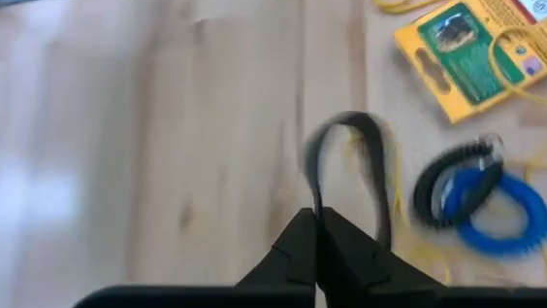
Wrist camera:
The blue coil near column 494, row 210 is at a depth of 17.4cm.
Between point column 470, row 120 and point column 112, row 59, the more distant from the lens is point column 112, row 59.
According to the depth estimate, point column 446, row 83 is 18.4cm from the camera.
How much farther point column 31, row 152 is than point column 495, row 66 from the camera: 9.3cm.
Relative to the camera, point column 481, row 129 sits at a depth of 18.4cm.
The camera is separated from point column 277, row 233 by 20.5cm.
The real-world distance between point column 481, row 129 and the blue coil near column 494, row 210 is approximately 4.9cm.
